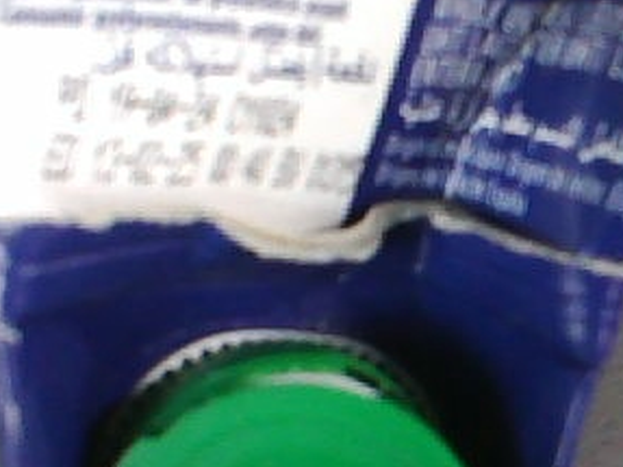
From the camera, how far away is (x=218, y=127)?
7.3 cm

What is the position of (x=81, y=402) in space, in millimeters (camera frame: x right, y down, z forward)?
(-17, 12, 78)

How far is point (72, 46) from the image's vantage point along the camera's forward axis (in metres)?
0.07

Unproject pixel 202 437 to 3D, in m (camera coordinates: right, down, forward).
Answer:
(-0.007, 0.014, 0.073)

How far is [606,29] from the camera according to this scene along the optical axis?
7.2 centimetres

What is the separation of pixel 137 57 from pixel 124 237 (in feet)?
0.04

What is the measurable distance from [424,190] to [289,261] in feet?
0.04

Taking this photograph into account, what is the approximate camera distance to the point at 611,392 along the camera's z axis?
523mm

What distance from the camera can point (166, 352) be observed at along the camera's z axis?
0.08 m

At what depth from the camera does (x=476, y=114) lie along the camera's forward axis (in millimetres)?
79

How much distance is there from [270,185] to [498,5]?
0.02m

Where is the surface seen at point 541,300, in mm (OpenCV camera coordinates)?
(17, 5, 79)

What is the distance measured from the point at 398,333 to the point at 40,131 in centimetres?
3.5

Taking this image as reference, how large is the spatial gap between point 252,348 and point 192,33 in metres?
0.03

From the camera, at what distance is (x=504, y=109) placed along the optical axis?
7.8cm

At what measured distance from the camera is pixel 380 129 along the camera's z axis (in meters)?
0.08

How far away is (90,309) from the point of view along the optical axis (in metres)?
0.07
